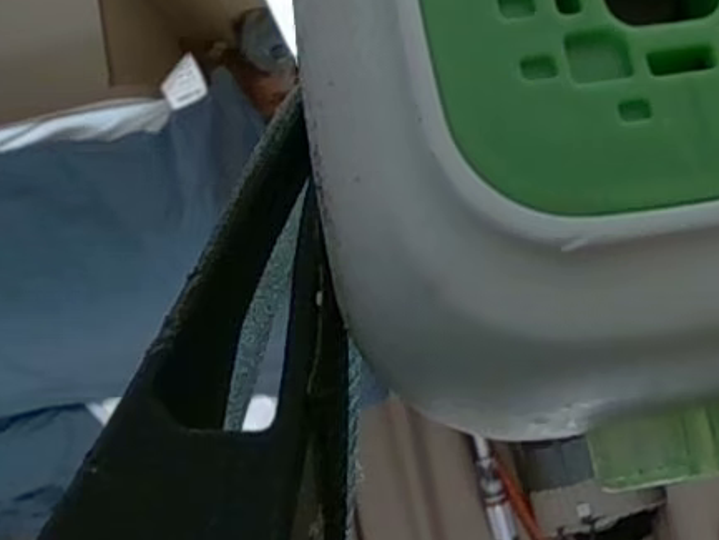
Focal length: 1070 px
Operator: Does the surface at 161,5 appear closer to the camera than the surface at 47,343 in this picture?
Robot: no
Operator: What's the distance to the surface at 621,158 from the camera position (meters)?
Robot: 0.07
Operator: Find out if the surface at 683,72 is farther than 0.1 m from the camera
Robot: no
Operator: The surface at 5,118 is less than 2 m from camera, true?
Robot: yes
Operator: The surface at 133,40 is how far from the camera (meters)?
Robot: 1.60
